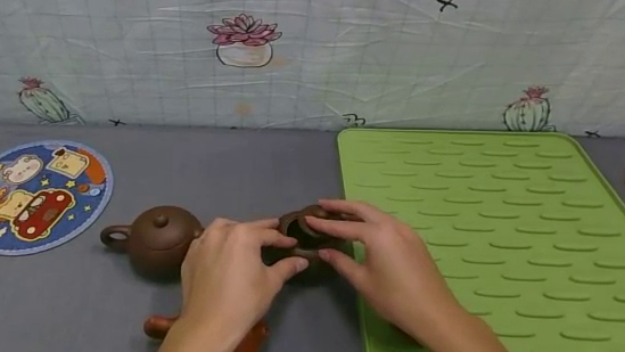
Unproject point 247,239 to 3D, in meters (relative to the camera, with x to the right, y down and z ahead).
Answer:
(-0.057, 0.059, 0.470)

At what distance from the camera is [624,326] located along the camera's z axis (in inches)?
22.42

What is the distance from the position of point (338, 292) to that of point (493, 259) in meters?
0.167

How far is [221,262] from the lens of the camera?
450 millimetres

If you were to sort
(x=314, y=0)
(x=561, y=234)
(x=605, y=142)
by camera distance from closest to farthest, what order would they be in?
(x=314, y=0) → (x=561, y=234) → (x=605, y=142)

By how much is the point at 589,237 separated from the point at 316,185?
0.966ft

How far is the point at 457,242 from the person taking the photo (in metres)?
0.616

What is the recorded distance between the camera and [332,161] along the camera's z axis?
68.7 cm

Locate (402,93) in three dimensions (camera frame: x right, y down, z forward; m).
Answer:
(0.111, -0.114, 0.684)

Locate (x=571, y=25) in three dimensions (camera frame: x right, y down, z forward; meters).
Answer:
(0.280, -0.182, 0.606)

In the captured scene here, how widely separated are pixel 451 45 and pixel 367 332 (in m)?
0.348

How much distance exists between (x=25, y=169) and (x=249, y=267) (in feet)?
1.185

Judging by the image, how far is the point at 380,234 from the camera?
18.72 inches

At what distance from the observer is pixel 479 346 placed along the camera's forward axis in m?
0.433

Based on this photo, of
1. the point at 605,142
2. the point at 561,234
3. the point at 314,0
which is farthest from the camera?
the point at 605,142

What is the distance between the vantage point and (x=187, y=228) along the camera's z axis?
548mm

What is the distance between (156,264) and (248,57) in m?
0.277

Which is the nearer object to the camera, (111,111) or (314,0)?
(314,0)

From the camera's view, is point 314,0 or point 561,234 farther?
point 561,234

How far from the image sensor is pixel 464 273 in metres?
0.591

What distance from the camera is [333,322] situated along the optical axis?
1.806 feet

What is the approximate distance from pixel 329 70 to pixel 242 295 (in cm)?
32.5
